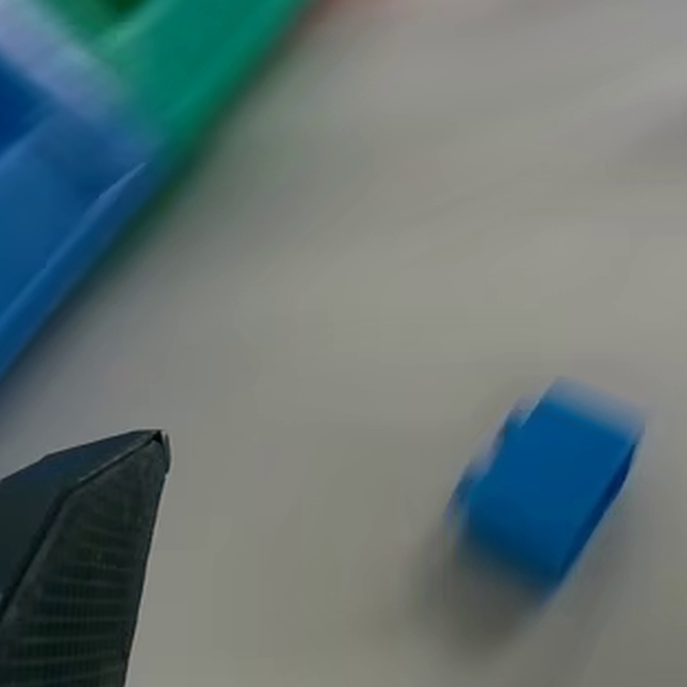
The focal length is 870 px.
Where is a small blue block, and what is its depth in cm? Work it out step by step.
Location: (553, 474)
Endpoints: (496, 440), (604, 512)
Apparent size = √((604 - 496)² + (512 - 440)²) = 130 px
Physical size ≈ 2.3 cm
Depth = focal length · physical size / apparent size = 870 · 2.3 / 130 = 15.4 cm
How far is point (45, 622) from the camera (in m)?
0.067
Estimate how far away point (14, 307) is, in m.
0.174
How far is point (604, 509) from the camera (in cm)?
15.2
